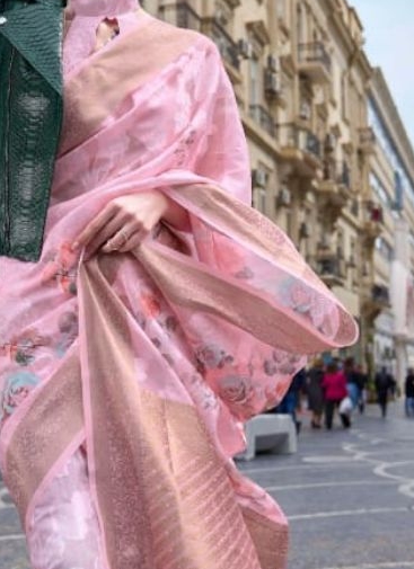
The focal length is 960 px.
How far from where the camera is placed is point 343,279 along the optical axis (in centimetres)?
4513

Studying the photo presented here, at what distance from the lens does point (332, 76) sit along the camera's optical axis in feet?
156

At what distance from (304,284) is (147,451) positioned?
48 centimetres

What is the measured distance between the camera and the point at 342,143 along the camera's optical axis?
50.8 m

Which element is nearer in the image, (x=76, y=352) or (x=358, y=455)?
(x=76, y=352)

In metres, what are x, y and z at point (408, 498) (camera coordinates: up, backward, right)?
(-1.82, -8.21, 1.71)

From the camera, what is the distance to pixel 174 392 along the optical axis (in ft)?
5.99

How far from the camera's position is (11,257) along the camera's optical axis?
6.41ft

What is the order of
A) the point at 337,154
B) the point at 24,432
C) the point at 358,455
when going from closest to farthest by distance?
the point at 24,432 < the point at 358,455 < the point at 337,154

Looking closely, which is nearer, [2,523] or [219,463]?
[219,463]

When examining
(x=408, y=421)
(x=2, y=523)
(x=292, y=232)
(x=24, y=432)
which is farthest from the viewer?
(x=292, y=232)

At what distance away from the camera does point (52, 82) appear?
6.49ft

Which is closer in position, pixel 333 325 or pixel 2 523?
pixel 333 325

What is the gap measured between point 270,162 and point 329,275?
28.8 ft

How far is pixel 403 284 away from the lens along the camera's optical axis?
5760cm

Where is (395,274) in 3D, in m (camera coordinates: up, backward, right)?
(0.56, -56.86, 10.94)

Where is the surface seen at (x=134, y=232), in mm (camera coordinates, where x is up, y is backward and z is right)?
(100, -1858, -140)

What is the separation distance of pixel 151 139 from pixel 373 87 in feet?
206

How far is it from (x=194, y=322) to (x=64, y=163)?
43 centimetres

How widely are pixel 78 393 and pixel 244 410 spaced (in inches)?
16.5

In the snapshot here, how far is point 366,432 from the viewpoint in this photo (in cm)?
2019

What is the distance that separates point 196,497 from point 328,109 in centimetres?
4547

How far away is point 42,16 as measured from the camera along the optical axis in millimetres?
2111
